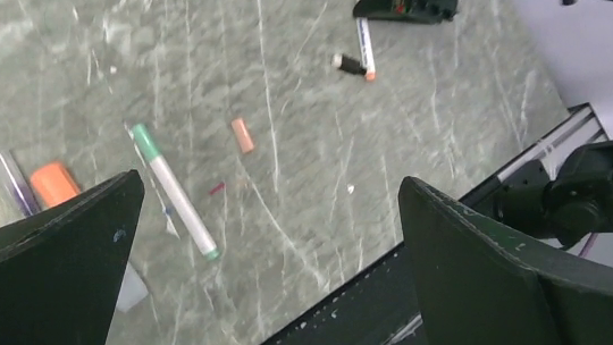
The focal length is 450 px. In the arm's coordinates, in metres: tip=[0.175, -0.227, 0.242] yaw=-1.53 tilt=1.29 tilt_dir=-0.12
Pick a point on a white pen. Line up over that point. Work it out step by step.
White pen: at (202, 237)
Going straight down, the gripper lands at: (137, 247)
Error right in the image ~ 0.047 m
Error up in the image ~ 0.010 m
Image right, in the arm's axes = (cos(yaw), sin(yaw)) = (cos(-1.53), sin(-1.53)) = (0.041, -0.999)
Image up, in the arm's axes = (-sin(yaw), cos(yaw)) = (0.999, 0.041)
Move = error right * image right + error up * image up = 0.047 * (0.041, -0.999) + 0.010 * (0.999, 0.041) = (0.012, -0.047) m
Target = tip + move = (0.175, -0.227) + (0.012, -0.047) = (0.187, -0.274) m
Length of the move = sqrt(0.012**2 + (-0.047)**2) = 0.049 m
Lined up before the move (within 0.02 m)? 0.049 >= 0.02, so no
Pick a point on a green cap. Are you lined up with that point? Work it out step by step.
Green cap: at (142, 137)
Going straight down, the gripper lands at: (137, 247)
Error right in the image ~ -0.010 m
Error up in the image ~ 0.084 m
Image right, in the arm's axes = (cos(yaw), sin(yaw)) = (cos(-1.53), sin(-1.53)) = (0.041, -0.999)
Image up, in the arm's axes = (-sin(yaw), cos(yaw)) = (0.999, 0.041)
Move = error right * image right + error up * image up = -0.010 * (0.041, -0.999) + 0.084 * (0.999, 0.041) = (0.084, 0.013) m
Target = tip + move = (0.175, -0.227) + (0.084, 0.013) = (0.259, -0.214) m
Length of the move = sqrt(0.084**2 + 0.013**2) = 0.085 m
Lined up (within 0.02 m)? 0.085 >= 0.02, so no
